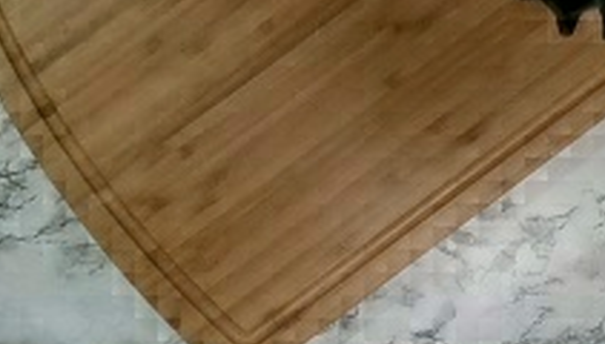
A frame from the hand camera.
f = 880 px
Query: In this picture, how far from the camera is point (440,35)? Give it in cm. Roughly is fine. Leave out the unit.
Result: 48
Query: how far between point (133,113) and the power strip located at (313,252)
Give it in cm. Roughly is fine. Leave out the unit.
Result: Power strip not visible.
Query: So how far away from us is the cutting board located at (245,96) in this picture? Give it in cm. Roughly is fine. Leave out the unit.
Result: 50
